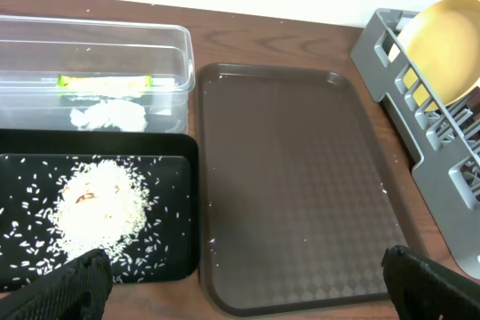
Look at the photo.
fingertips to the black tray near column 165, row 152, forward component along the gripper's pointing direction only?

About 297 mm.

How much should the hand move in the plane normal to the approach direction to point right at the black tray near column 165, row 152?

The gripper should go 112 mm left and 95 mm down.

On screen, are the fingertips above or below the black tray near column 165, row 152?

The fingertips appear below the black tray near column 165, row 152 in the 2D image.

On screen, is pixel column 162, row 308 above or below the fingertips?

In the image, pixel column 162, row 308 is below the fingertips.

